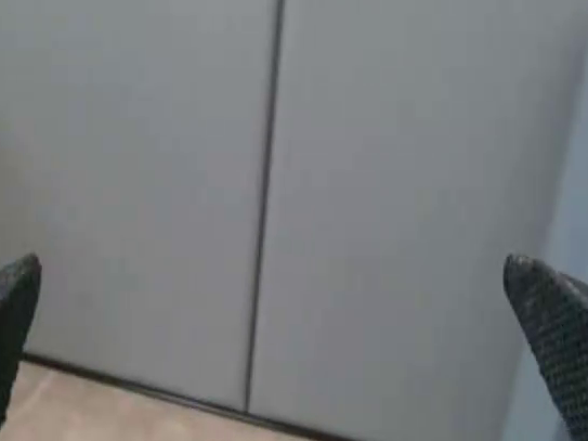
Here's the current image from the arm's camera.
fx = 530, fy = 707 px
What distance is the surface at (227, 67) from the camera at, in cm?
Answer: 75 centimeters.
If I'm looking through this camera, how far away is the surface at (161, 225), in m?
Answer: 0.82 meters.
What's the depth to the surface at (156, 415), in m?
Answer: 0.84 meters.
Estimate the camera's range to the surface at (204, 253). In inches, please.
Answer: 32 inches.
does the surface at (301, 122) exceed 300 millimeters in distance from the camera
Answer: Yes.
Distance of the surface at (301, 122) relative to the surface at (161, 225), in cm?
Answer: 26 centimeters.
